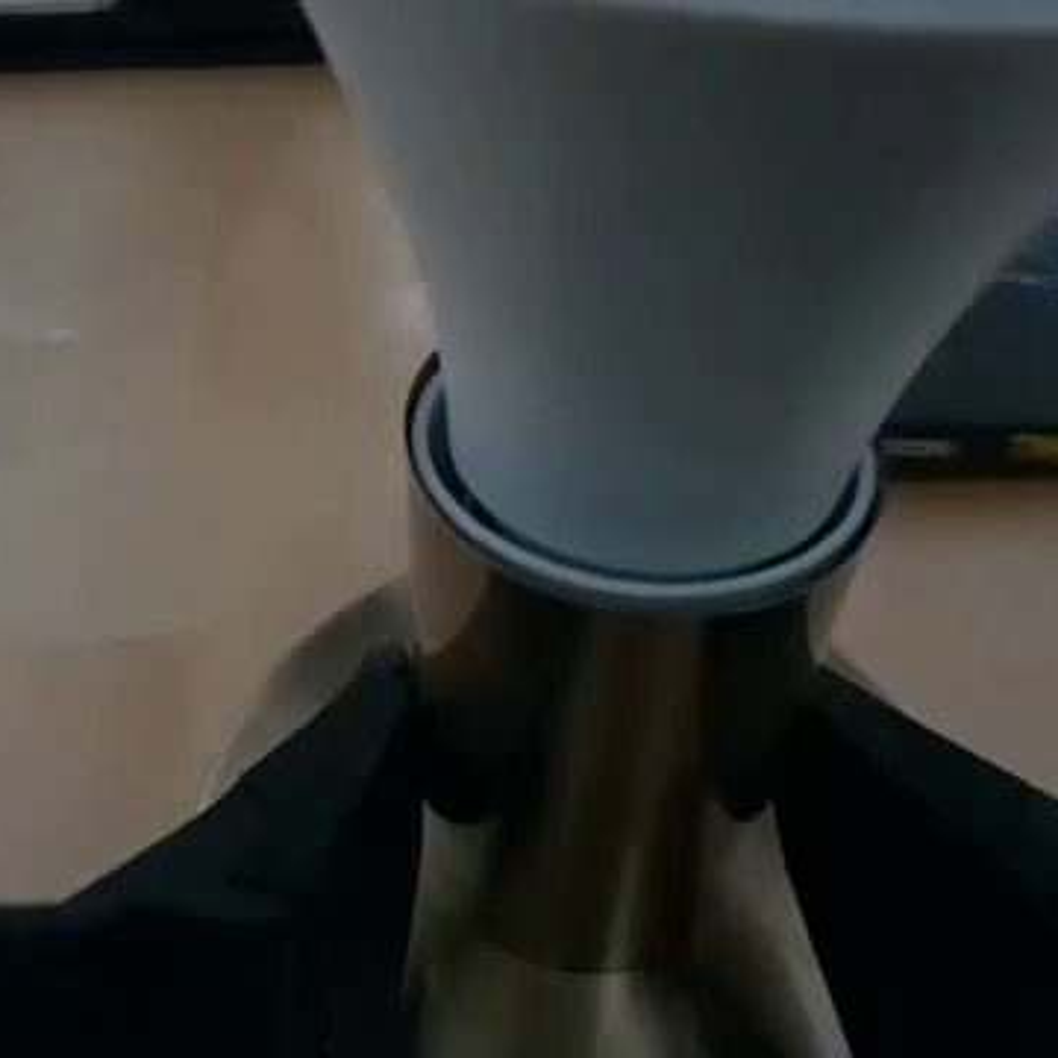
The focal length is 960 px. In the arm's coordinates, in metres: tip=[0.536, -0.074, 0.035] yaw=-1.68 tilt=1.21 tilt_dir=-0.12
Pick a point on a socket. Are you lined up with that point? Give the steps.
Socket: at (609, 794)
Going straight down, the gripper lands at: (577, 855)
Error right in the image ~ -0.001 m
Error up in the image ~ -0.023 m (as if seen from straight overhead; perspective puts the point's pixel above the landing spot)
Image right, in the arm's axes = (cos(yaw), sin(yaw)) = (cos(-1.68), sin(-1.68)) = (-0.109, -0.994)
Image up, in the arm's axes = (-sin(yaw), cos(yaw)) = (0.994, -0.109)
Move = error right * image right + error up * image up = -0.001 * (-0.109, -0.994) + (-0.023) * (0.994, -0.109) = (-0.023, 0.004) m
Goal = tip + move = (0.536, -0.074) + (-0.023, 0.004) = (0.513, -0.070) m
Length of the move = sqrt((-0.023)**2 + 0.004**2) = 0.023 m
Lined up (within 0.02 m)? 0.023 >= 0.02, so no
